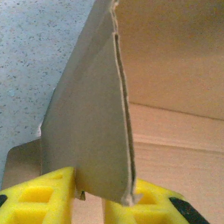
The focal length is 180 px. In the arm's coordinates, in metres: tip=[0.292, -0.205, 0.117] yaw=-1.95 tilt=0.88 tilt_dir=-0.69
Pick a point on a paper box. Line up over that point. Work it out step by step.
Paper box: at (90, 115)
Spot straight below the gripper: (87, 177)
Offset right in the image ≈ -0.006 m
Offset up in the image ≈ 0.026 m
Image right, in the arm's axes = (cos(yaw), sin(yaw)) = (cos(-1.95), sin(-1.95)) = (-0.370, -0.929)
Image up, in the arm's axes = (-sin(yaw), cos(yaw)) = (0.929, -0.370)
Move = offset right · image right + offset up · image up = -0.006 · (-0.370, -0.929) + 0.026 · (0.929, -0.370) = (0.026, -0.004) m
Goal = tip + move = (0.292, -0.205) + (0.026, -0.004) = (0.318, -0.209) m
Distance to move = √(0.026² + (-0.004)²) = 0.026 m
Lined up to begin with (within 0.02 m)? 0.026 ≥ 0.02, so no
